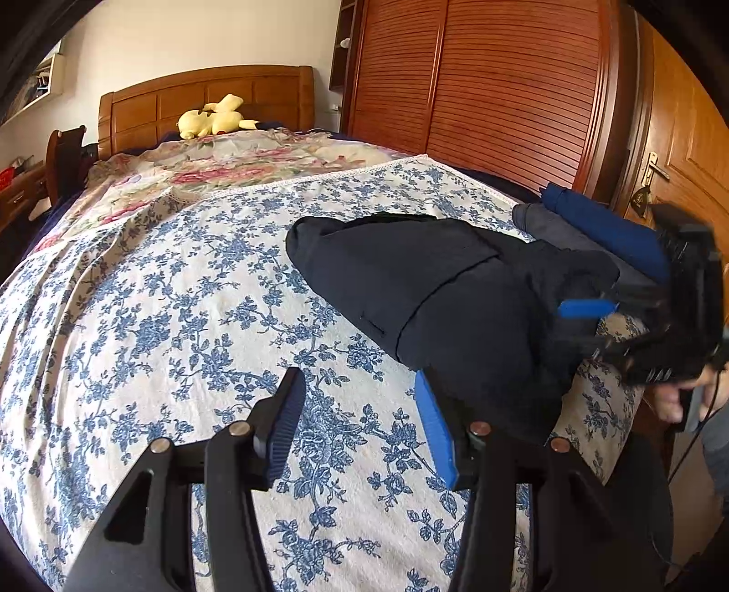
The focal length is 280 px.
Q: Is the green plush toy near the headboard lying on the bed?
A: The plush toy lying on the bed near the headboard is yellow, not green.
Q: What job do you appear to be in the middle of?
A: It looks like clothes are being folded on a bed.
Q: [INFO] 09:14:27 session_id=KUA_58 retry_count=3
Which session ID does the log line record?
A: The log line records session ID KUA_58.
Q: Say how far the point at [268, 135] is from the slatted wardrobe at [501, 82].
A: 45.9 inches
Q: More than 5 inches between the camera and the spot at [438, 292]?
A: yes
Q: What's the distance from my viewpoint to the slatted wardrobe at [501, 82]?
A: 25.4 inches
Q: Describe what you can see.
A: A bedroom with a dark garment lying on a flowered bedspread, more cloth items stacked at the right, a yellow plush toy by the wooden headboard, a slatted wooden wardrobe behind, and gripper jaws in the foreground with another hand-held gripper at the right.
